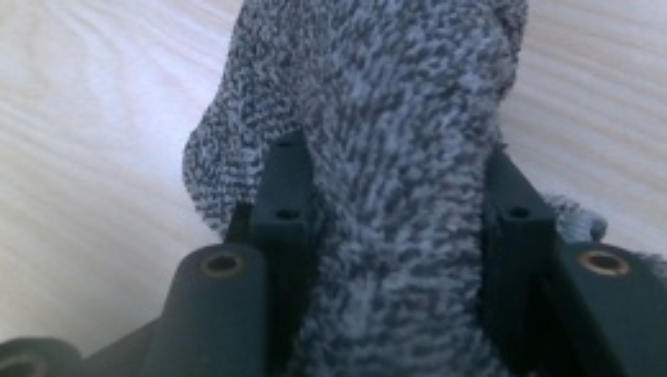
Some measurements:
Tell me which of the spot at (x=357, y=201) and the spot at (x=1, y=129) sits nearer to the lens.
the spot at (x=357, y=201)

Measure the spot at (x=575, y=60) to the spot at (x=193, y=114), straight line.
11.4 centimetres

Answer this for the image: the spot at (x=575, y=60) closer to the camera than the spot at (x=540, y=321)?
no

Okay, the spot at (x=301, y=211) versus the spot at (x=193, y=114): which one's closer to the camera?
the spot at (x=301, y=211)

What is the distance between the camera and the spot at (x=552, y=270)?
7.3 centimetres

